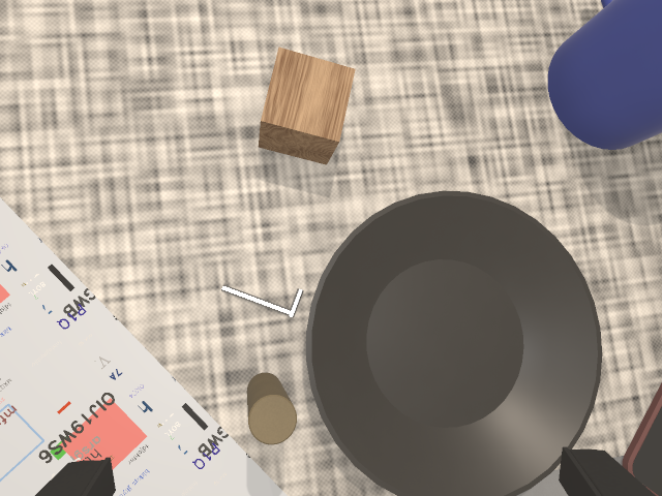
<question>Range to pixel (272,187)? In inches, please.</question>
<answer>12.1 inches</answer>
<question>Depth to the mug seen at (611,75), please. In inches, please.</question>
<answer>11.6 inches</answer>
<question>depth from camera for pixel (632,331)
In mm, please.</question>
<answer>336 millimeters</answer>
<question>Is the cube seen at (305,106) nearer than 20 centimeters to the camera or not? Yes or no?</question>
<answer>no</answer>
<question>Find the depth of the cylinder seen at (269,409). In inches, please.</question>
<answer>8.3 inches</answer>
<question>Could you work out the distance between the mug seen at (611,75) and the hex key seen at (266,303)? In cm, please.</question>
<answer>24.0 centimeters</answer>
